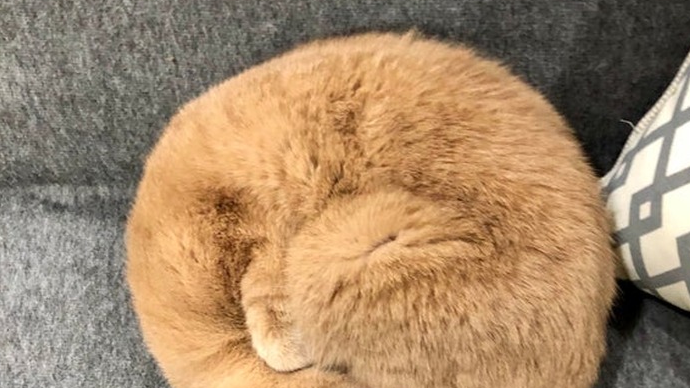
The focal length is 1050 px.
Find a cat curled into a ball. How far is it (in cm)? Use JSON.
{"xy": [372, 262], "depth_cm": 70.7}
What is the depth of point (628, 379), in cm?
77.6
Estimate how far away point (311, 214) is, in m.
0.734
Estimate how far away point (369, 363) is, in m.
0.718
